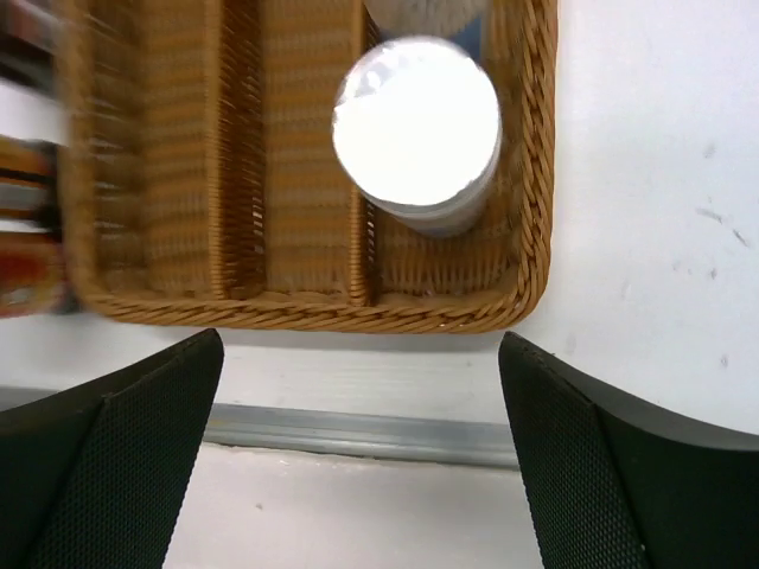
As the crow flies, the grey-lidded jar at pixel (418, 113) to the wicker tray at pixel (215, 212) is 165 mm.
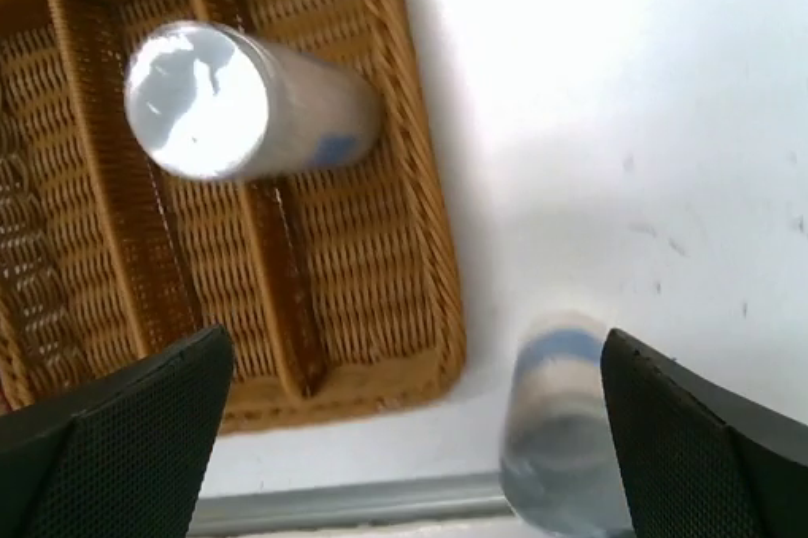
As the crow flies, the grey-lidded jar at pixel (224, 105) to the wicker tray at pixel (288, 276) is 158 mm.
